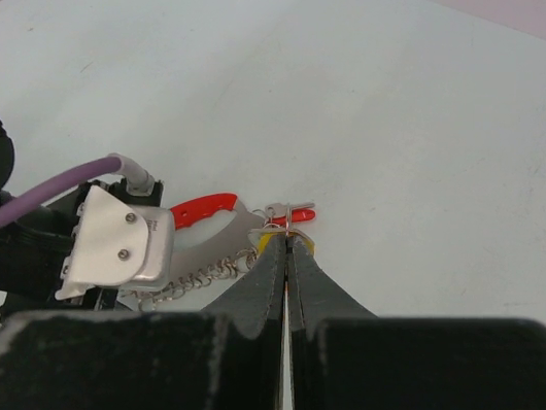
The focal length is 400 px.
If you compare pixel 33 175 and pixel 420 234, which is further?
pixel 33 175

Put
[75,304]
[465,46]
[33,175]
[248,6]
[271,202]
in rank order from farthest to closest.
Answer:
[248,6] > [465,46] > [33,175] > [271,202] > [75,304]

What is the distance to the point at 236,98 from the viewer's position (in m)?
0.520

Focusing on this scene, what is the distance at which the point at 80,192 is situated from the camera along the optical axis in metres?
0.260

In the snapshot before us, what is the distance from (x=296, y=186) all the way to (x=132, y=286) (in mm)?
263

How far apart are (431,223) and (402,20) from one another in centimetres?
33.0

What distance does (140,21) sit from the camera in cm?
60.8

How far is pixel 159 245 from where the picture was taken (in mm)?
216

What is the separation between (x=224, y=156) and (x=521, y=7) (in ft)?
1.472

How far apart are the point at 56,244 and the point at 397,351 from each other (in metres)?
0.239

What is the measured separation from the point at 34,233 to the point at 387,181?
0.342 meters

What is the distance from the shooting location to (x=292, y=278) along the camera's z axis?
10.1cm

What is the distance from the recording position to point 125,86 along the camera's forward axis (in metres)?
0.543

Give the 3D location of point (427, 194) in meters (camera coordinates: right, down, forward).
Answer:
(0.169, -0.012, 0.434)

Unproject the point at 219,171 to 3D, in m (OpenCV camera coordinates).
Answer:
(-0.060, -0.038, 0.466)

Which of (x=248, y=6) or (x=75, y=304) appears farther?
(x=248, y=6)

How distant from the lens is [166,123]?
50.6cm

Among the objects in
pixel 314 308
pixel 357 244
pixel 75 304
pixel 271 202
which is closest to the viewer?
pixel 314 308

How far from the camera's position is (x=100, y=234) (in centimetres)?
20.9

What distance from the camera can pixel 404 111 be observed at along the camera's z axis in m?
0.492

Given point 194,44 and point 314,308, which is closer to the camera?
point 314,308

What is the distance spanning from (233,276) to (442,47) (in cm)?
42.1

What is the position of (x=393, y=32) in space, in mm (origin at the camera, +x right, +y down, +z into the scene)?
(172, -247, 562)
